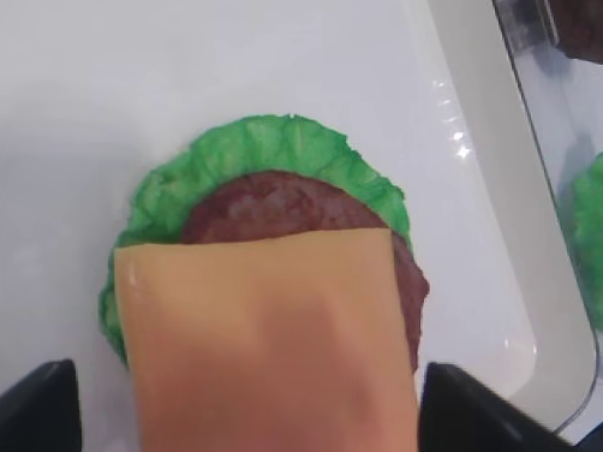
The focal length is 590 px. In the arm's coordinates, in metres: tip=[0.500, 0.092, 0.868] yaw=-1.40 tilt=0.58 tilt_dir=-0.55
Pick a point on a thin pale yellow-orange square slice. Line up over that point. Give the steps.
Thin pale yellow-orange square slice: pixel (269, 385)
Where the gripper would land: (219, 372)
Offset right in the image: about 0.013 m
Offset up in the image: about -0.004 m
Image right, in the arm's axes = (cos(yaw), sin(yaw)) = (cos(-1.40), sin(-1.40)) = (0.170, -0.985)
Image up, in the arm's axes = (-sin(yaw), cos(yaw)) = (0.985, 0.170)
Move = offset right * image right + offset up * image up = 0.013 * (0.170, -0.985) + (-0.004) * (0.985, 0.170) = (-0.002, -0.013) m
New position = tip + move = (0.500, 0.092) + (-0.002, -0.013) = (0.498, 0.079) m
Distance to move = sqrt((-0.002)^2 + (-0.013)^2) = 0.013 m
Lined up before moving (within 0.02 m)? 0.013 < 0.02, so yes
